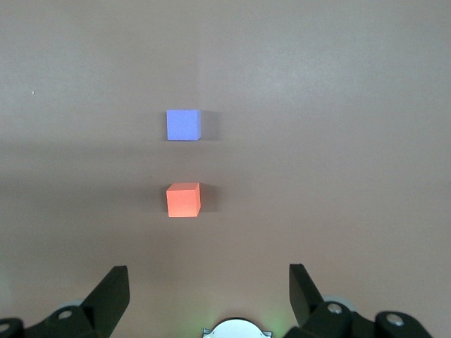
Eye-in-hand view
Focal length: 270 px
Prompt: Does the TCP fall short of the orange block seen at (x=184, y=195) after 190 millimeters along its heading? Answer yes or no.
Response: yes

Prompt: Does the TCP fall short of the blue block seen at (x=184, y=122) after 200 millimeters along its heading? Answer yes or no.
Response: yes

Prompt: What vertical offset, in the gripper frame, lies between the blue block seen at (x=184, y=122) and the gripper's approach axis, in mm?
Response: 109 millimeters up

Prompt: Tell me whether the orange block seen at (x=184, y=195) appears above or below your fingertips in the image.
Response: above

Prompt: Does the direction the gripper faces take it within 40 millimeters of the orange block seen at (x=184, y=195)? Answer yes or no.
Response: no

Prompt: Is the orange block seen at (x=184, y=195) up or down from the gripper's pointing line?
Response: down

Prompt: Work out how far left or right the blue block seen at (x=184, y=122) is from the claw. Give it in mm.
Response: 70 millimeters to the left

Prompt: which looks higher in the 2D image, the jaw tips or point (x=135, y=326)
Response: the jaw tips

